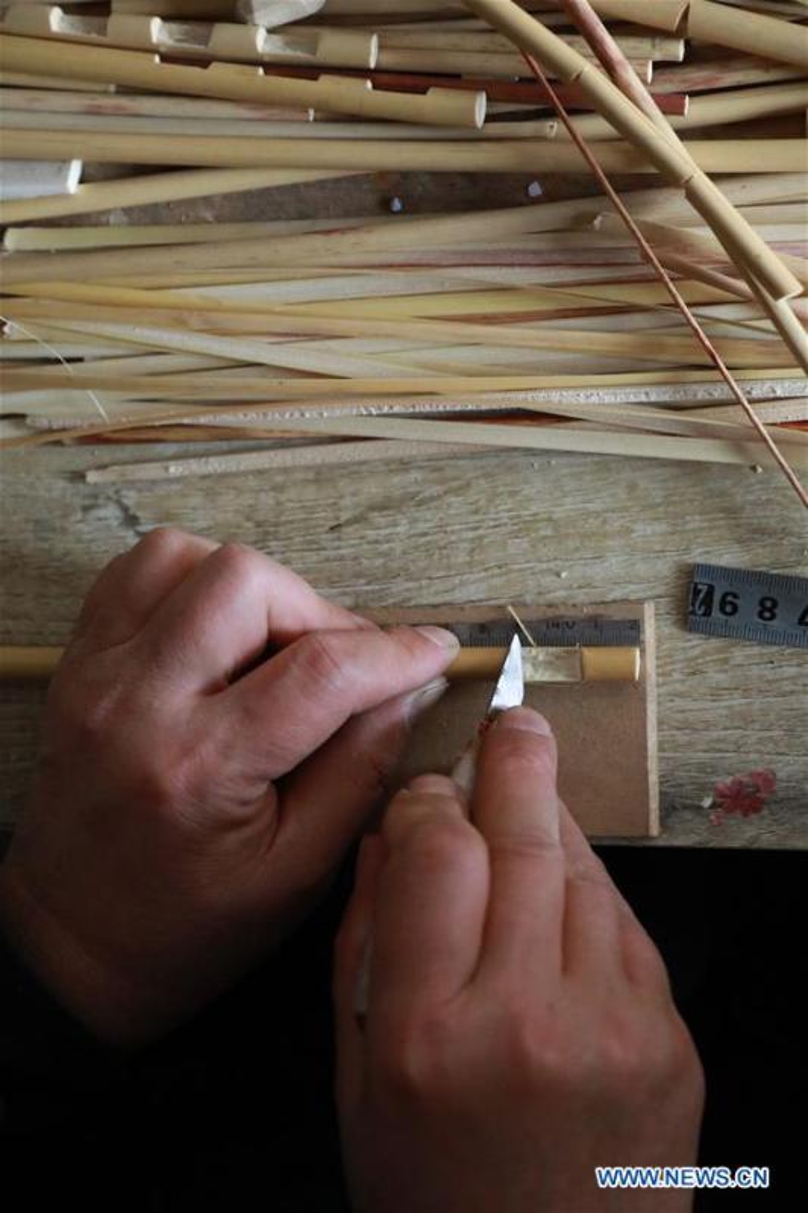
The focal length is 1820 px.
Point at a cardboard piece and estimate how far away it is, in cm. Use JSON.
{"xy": [573, 717], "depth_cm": 53.2}
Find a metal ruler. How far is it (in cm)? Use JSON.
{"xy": [554, 631], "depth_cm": 53.4}
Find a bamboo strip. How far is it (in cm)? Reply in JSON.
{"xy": [276, 460], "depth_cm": 55.3}
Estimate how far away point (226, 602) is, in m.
0.499
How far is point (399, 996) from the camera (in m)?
0.428
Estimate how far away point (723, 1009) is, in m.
0.612
